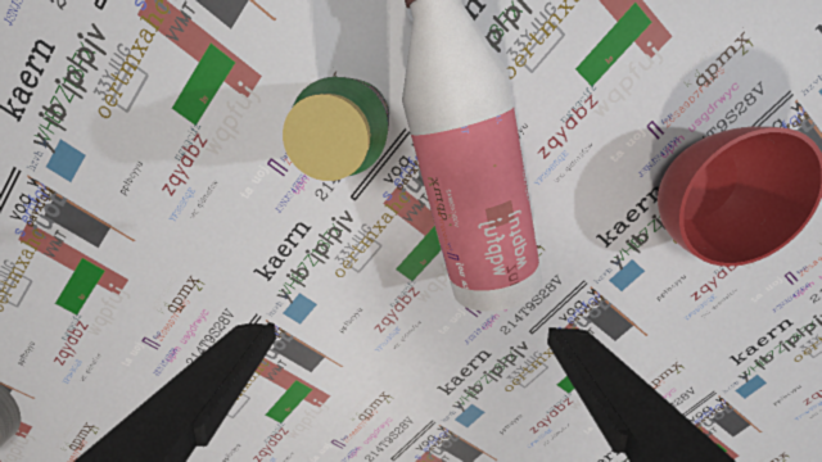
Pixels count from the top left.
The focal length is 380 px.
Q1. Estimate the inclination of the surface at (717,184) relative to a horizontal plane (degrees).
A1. 0°

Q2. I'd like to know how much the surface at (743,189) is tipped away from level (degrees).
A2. 47°

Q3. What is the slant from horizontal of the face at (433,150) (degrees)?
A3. 45°

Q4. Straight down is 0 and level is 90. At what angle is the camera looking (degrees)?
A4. 21°

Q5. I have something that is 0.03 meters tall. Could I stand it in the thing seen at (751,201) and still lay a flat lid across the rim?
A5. Yes

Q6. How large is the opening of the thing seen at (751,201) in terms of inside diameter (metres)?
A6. 0.08 meters

